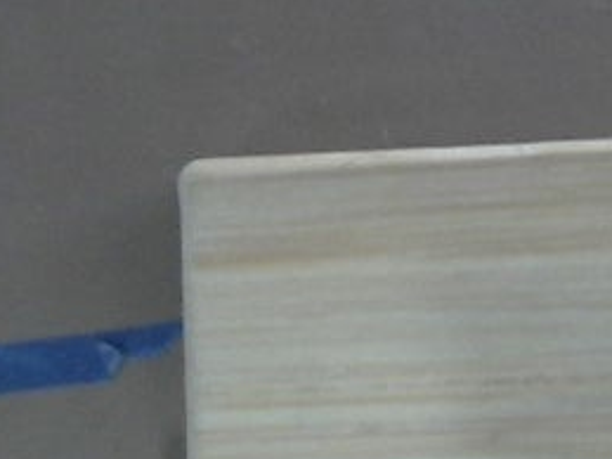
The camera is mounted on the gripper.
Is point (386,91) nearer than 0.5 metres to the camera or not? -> Yes.
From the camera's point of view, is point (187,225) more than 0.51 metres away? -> No.
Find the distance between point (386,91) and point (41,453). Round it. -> It comes to 0.10 metres.
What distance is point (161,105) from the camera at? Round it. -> Around 0.23 metres.
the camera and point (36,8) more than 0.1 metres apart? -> Yes.
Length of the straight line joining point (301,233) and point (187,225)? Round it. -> About 0.02 metres.
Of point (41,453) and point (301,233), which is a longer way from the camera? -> Point (41,453) is further away.
